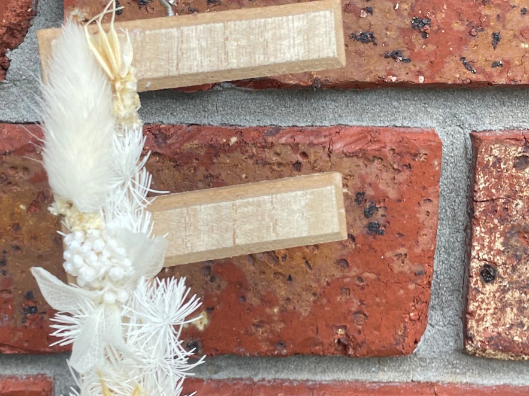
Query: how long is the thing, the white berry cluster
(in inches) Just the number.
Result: 1.0
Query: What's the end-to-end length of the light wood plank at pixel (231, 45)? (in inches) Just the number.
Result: 3.4
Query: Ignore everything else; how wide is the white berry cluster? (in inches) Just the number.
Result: 0.7
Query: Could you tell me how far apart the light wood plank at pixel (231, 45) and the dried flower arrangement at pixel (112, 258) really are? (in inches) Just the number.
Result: 2.8
